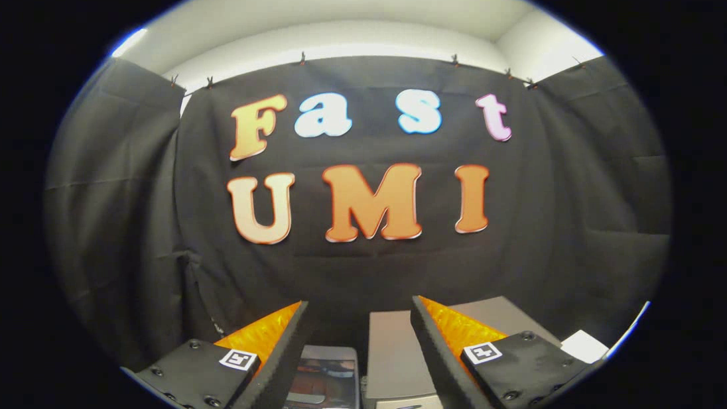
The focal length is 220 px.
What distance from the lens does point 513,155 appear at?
78.8 centimetres

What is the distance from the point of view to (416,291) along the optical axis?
0.771 m

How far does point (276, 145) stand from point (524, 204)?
3.603 ft

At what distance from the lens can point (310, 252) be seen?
2.585ft

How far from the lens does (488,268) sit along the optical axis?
2.506 ft

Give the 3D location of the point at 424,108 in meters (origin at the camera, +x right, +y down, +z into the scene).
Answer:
(0.256, -0.463, 0.802)

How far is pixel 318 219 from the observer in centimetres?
78.8

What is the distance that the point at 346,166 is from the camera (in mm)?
792

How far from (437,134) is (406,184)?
0.899 ft

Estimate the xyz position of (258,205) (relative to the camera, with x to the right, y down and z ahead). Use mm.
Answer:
(-420, -2, 801)

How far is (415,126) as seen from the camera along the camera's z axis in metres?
0.800

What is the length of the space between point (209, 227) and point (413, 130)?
0.995m

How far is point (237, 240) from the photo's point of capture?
80.2 centimetres

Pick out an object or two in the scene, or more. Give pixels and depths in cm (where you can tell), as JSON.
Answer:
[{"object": "taller grey box", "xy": [395, 361]}, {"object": "booth wall", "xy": [359, 261], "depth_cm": 78.3}]

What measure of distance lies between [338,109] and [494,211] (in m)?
0.794
